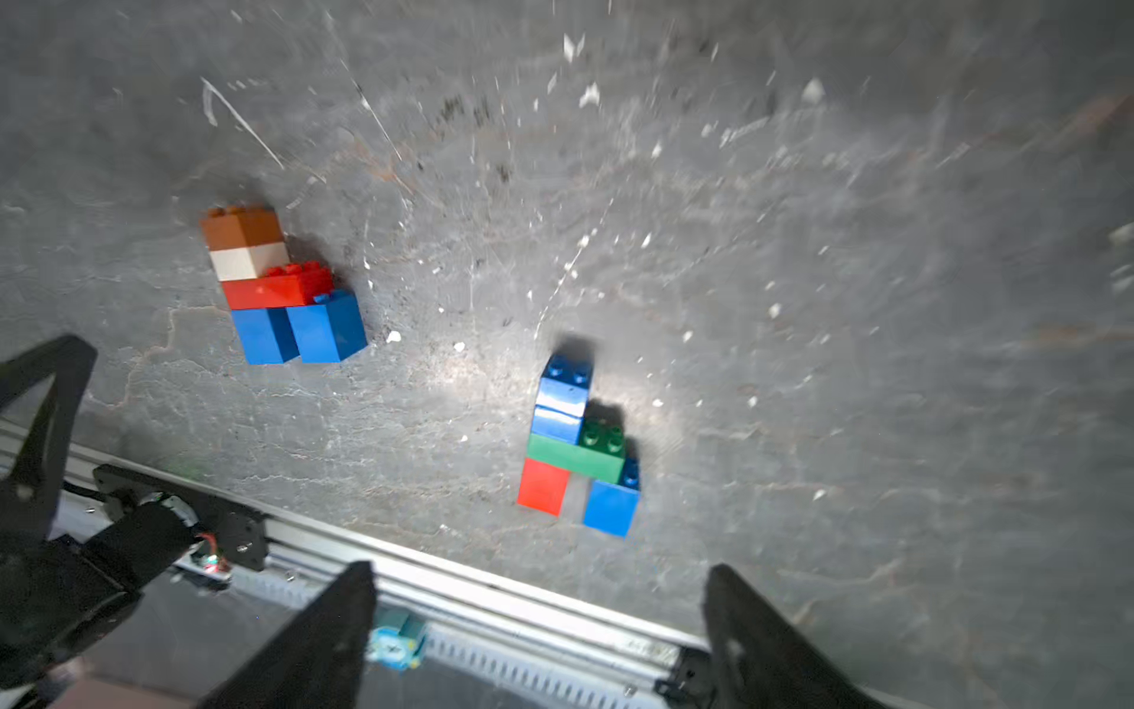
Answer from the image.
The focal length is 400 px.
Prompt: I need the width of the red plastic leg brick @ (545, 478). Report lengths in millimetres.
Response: 31 mm

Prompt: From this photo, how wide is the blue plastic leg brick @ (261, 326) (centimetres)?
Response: 3.8 cm

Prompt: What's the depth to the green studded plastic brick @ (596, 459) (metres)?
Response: 0.259 m

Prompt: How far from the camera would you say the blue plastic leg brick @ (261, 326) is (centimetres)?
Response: 28.0 cm

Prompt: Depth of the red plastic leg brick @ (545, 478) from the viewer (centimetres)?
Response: 27.5 cm

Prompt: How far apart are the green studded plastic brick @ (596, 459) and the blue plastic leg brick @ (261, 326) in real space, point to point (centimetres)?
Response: 24.8 cm

